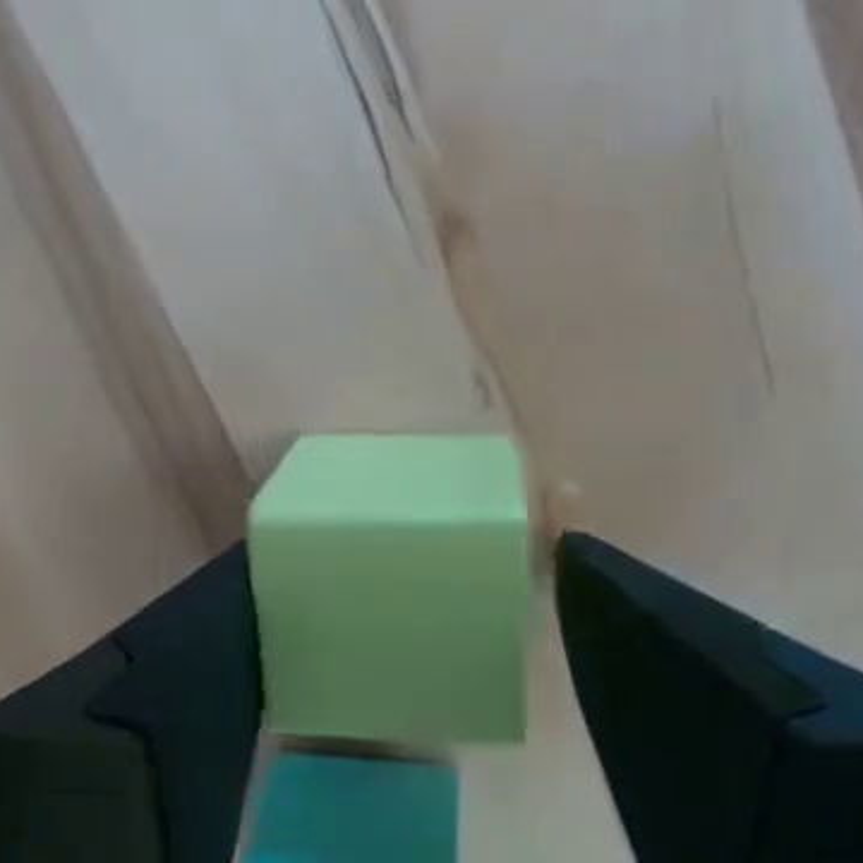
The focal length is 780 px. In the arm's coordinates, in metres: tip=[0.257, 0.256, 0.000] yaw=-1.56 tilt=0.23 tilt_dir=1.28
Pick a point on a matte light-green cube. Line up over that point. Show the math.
Matte light-green cube: pixel (391, 583)
Where the gripper would land: (426, 566)
Error right in the picture ≈ -0.001 m
Error up in the picture ≈ 0.008 m (measured parallel to the ground, though from here the point appears below the landing spot)
Picture right, in the arm's axes = (cos(yaw), sin(yaw)) = (cos(-1.56), sin(-1.56)) = (0.011, -1.000)
Picture up, in the arm's axes = (-sin(yaw), cos(yaw)) = (1.000, 0.011)
Move = error right · picture right + error up · picture up = -0.001 · (0.011, -1.000) + 0.008 · (1.000, 0.011) = (0.008, 0.001) m
New position = tip + move = (0.257, 0.256) + (0.008, 0.001) = (0.265, 0.257) m
Length of the move = √(0.008² + 0.001²) = 0.008 m
Lined up before the move (within 0.02 m)? 0.008 < 0.02, so yes
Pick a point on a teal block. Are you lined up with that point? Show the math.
Teal block: pixel (341, 811)
Where the gripper would land: (426, 566)
Error right in the picture ≈ -0.010 m
Error up in the picture ≈ -0.040 m
Picture right, in the arm's axes = (cos(yaw), sin(yaw)) = (cos(-1.56), sin(-1.56)) = (0.011, -1.000)
Picture up, in the arm's axes = (-sin(yaw), cos(yaw)) = (1.000, 0.011)
Move = error right · picture right + error up · picture up = -0.010 · (0.011, -1.000) + (-0.040) · (1.000, 0.011) = (-0.040, 0.010) m
New position = tip + move = (0.257, 0.256) + (-0.040, 0.010) = (0.217, 0.266) m
Length of the move = √((-0.040)² + 0.010²) = 0.041 m
Lined up (within 0.02 m)? 0.041 ≥ 0.02, so no
